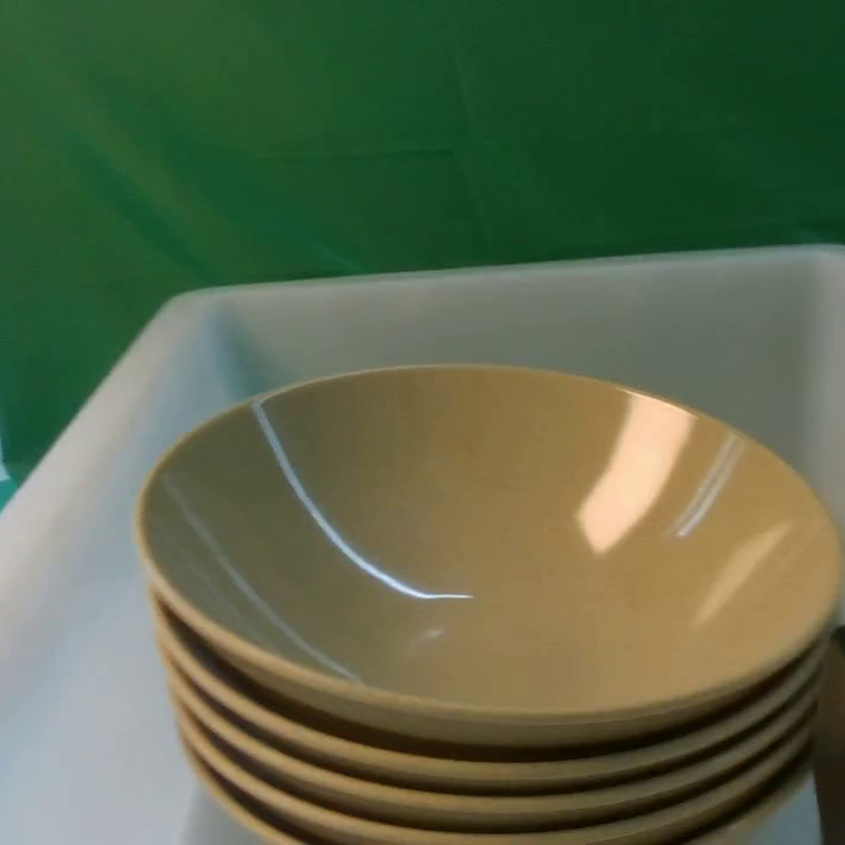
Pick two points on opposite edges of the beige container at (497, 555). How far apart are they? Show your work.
Actual span ≈ 20.6 cm
Edges: (137, 538), (840, 573)
Span in pixels = √((840 - 137)² + (573 - 538)²) = 704 px
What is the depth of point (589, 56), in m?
0.617
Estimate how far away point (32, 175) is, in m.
0.640
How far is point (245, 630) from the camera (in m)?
0.327
